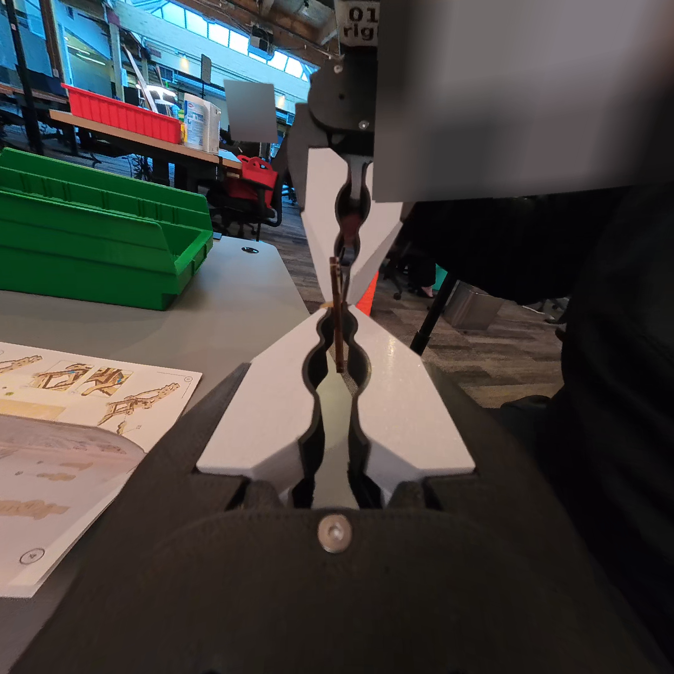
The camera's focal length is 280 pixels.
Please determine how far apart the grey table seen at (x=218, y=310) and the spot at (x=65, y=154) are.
Just about 6179 millimeters.

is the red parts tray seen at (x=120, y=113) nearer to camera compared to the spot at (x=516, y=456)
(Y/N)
N

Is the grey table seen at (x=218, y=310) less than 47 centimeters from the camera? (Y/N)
Y

